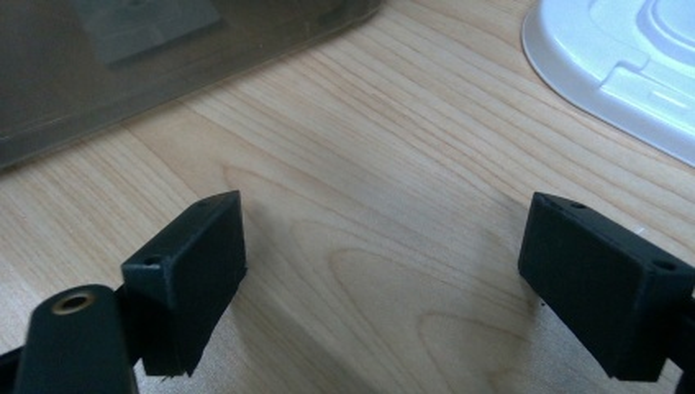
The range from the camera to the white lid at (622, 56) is 12.3 centimeters.
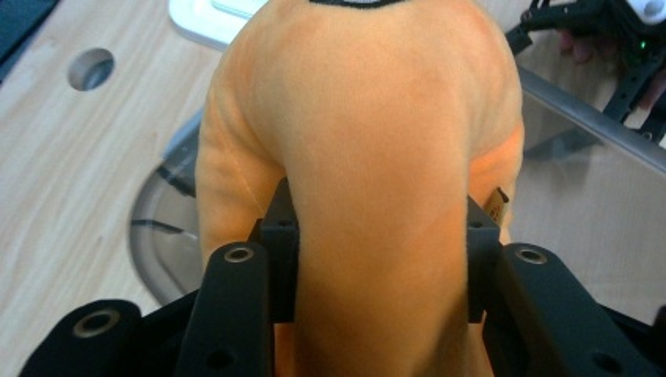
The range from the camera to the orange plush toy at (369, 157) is 7.3 centimeters.
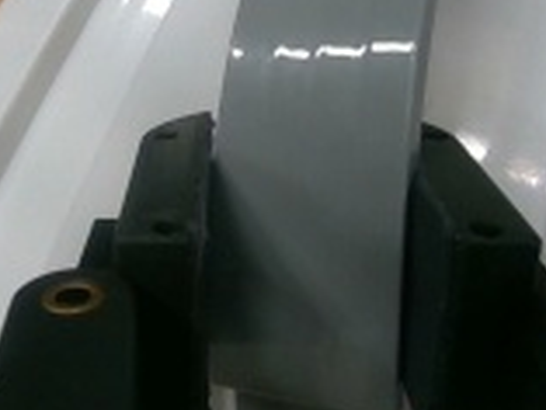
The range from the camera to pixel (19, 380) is 5.9 centimeters.
